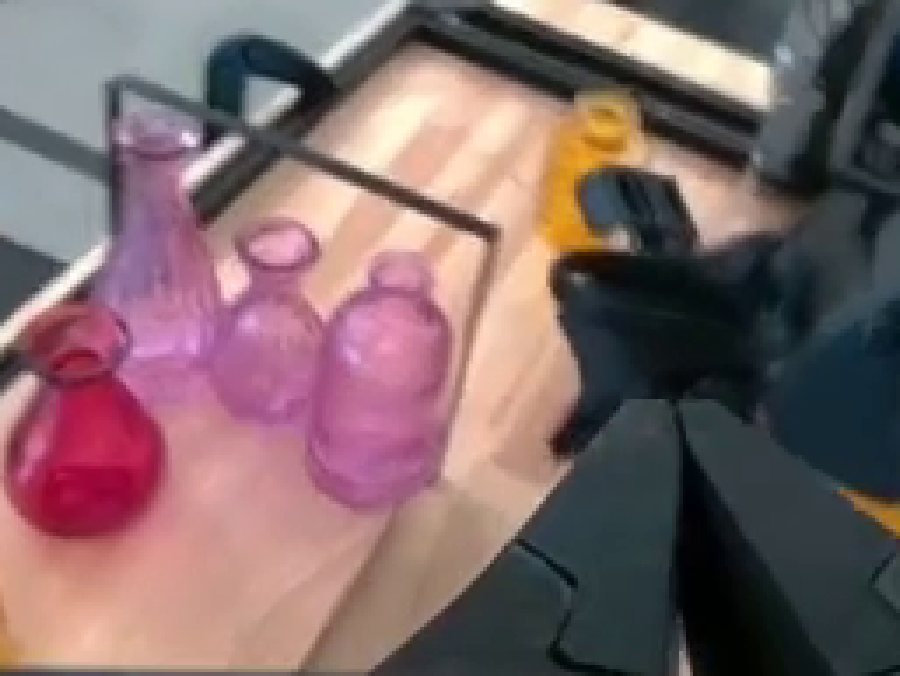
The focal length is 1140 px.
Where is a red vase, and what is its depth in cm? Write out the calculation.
Pixel: (78, 471)
Opposite edges: (19, 420), (155, 420)
Apparent size = 155 - 19 = 136 px
Actual size ≈ 5.5 cm
Depth = focal length · actual size / apparent size = 1140 · 5.5 / 136 = 46.1 cm
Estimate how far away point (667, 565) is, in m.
0.072
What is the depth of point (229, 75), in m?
0.832
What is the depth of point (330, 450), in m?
0.534
